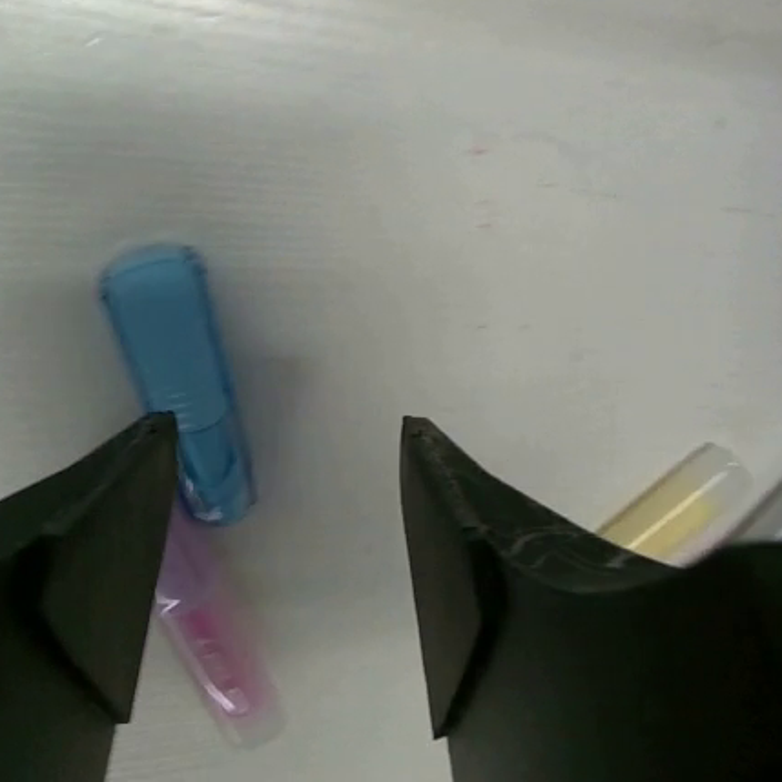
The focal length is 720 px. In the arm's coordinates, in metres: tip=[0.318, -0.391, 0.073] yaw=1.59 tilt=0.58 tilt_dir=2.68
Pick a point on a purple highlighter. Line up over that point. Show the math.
Purple highlighter: at (197, 609)
Where the gripper would land: (235, 342)
Gap right in the picture ≈ -0.016 m
Gap up in the picture ≈ -0.087 m
Picture right, in the arm's axes = (cos(yaw), sin(yaw)) = (cos(1.59), sin(1.59)) = (-0.019, 1.000)
Picture up, in the arm's axes = (-sin(yaw), cos(yaw)) = (-1.000, -0.019)
Move = gap right * picture right + gap up * picture up = -0.016 * (-0.019, 1.000) + (-0.087) * (-1.000, -0.019) = (0.087, -0.014) m
New position = tip + move = (0.318, -0.391) + (0.087, -0.014) = (0.405, -0.405) m
Distance to move = sqrt(0.087^2 + (-0.014)^2) = 0.088 m
Lined up already (within 0.02 m)? 0.088 >= 0.02, so no
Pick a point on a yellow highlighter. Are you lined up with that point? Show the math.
Yellow highlighter: at (679, 518)
Where the gripper would land: (235, 342)
Gap right in the picture ≈ 0.155 m
Gap up in the picture ≈ -0.080 m
Picture right, in the arm's axes = (cos(yaw), sin(yaw)) = (cos(1.59), sin(1.59)) = (-0.019, 1.000)
Picture up, in the arm's axes = (-sin(yaw), cos(yaw)) = (-1.000, -0.019)
Move = gap right * picture right + gap up * picture up = 0.155 * (-0.019, 1.000) + (-0.080) * (-1.000, -0.019) = (0.077, 0.157) m
New position = tip + move = (0.318, -0.391) + (0.077, 0.157) = (0.395, -0.234) m
Distance to move = sqrt(0.077^2 + 0.157^2) = 0.175 m
Lined up (within 0.02 m)? 0.175 >= 0.02, so no
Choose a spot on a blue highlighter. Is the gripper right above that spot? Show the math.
Blue highlighter: at (155, 298)
Where the gripper would land: (235, 342)
Gap right in the picture ≈ -0.021 m
Gap up in the picture ≈ 0.017 m
Picture right, in the arm's axes = (cos(yaw), sin(yaw)) = (cos(1.59), sin(1.59)) = (-0.019, 1.000)
Picture up, in the arm's axes = (-sin(yaw), cos(yaw)) = (-1.000, -0.019)
Move = gap right * picture right + gap up * picture up = -0.021 * (-0.019, 1.000) + 0.017 * (-1.000, -0.019) = (-0.017, -0.021) m
New position = tip + move = (0.318, -0.391) + (-0.017, -0.021) = (0.301, -0.412) m
Distance to move = sqrt((-0.017)^2 + (-0.021)^2) = 0.027 m
Lined up (within 0.02 m)? 0.027 >= 0.02, so no
